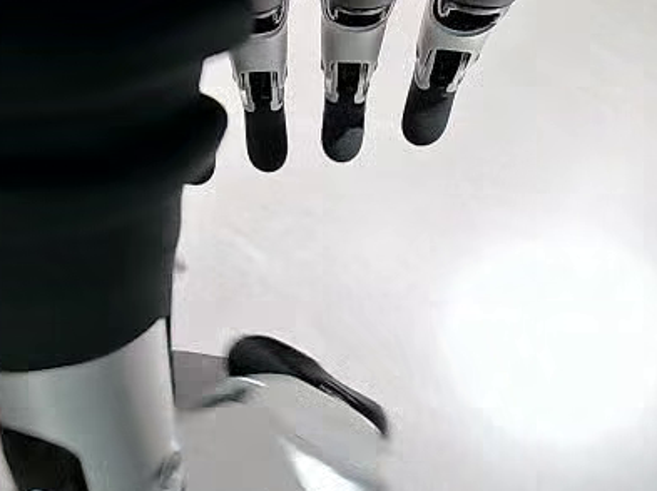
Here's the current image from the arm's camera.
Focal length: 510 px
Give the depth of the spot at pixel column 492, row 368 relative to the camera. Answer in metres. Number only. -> 0.573
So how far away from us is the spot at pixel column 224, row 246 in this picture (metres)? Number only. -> 0.601
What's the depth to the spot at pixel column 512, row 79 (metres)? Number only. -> 0.610
